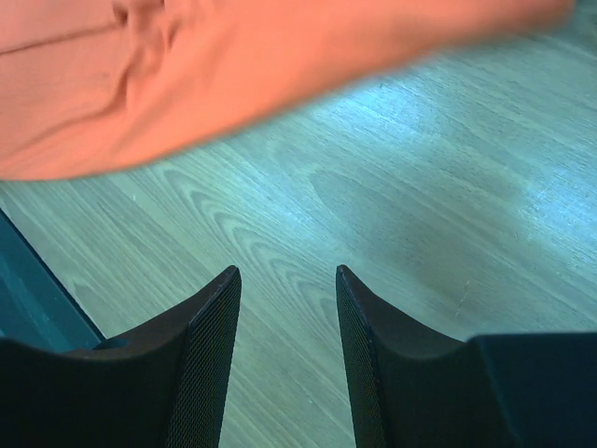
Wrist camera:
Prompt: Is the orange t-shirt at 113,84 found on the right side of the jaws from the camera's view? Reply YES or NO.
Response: NO

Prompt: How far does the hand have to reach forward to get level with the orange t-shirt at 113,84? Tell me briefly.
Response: The orange t-shirt at 113,84: 232 mm.

